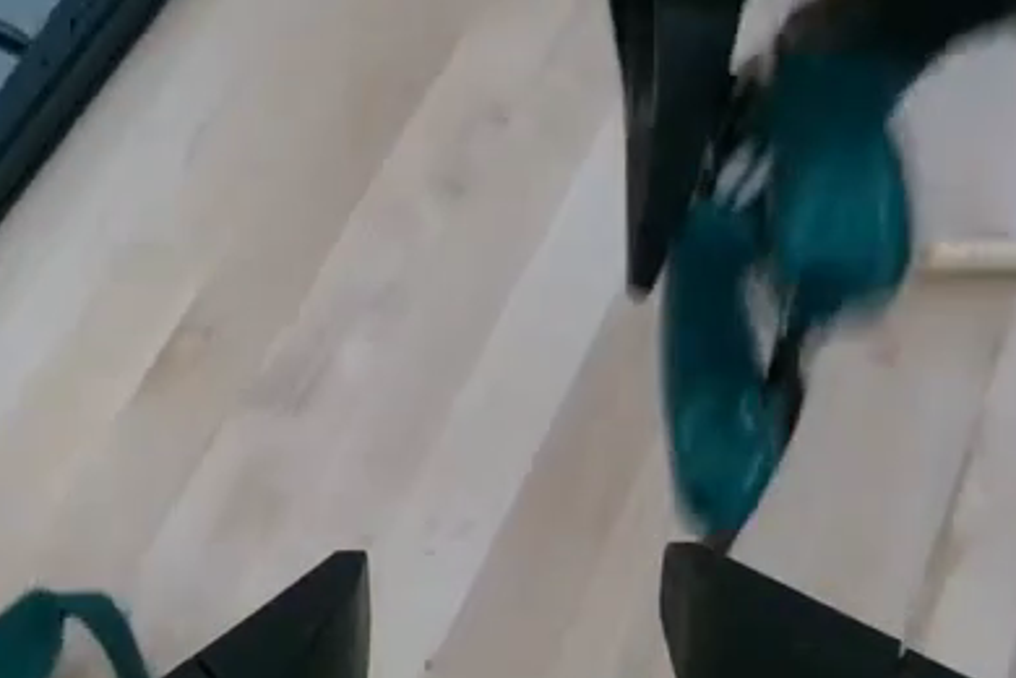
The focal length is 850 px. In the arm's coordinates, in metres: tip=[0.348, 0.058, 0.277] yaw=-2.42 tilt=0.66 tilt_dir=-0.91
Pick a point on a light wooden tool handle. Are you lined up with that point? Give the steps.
Light wooden tool handle: at (954, 259)
Going straight down, the gripper lands at: (424, 665)
Gap right in the picture ≈ 0.272 m
Gap up in the picture ≈ 0.200 m
Picture right, in the arm's axes = (cos(yaw), sin(yaw)) = (cos(-2.42), sin(-2.42)) = (-0.751, -0.661)
Picture up, in the arm's axes = (-sin(yaw), cos(yaw)) = (0.661, -0.751)
Move = gap right × picture right + gap up × picture up = 0.272 × (-0.751, -0.661) + 0.200 × (0.661, -0.751) = (-0.072, -0.330) m
New position = tip + move = (0.348, 0.058) + (-0.072, -0.330) = (0.276, -0.272) m
Distance to move = √((-0.072)² + (-0.330)²) = 0.338 m
Lined up (within 0.02 m)? 0.338 ≥ 0.02, so no
